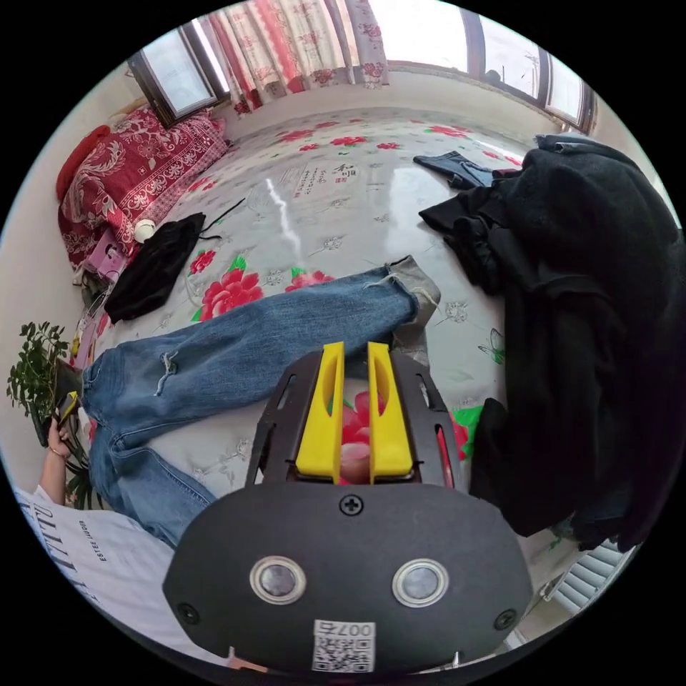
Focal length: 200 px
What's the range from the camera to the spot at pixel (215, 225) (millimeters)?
Approximately 506 millimeters.
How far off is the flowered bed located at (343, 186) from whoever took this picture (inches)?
That's 18.2 inches.
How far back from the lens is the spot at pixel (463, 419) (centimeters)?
Somewhere near 24.3 centimeters.
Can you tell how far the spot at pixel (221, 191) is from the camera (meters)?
Approximately 0.614 meters.
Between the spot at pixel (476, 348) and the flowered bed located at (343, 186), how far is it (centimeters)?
54.0 centimeters or so.
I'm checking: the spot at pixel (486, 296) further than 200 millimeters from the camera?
yep
